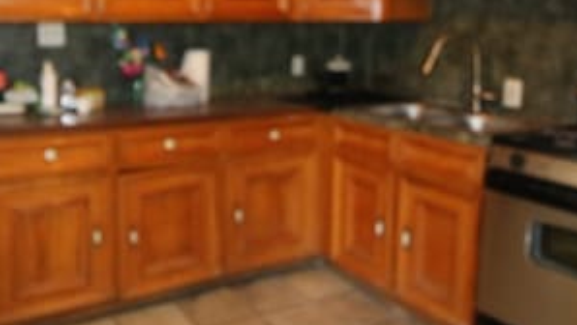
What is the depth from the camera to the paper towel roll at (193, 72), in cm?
287.3
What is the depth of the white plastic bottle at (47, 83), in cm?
250.6
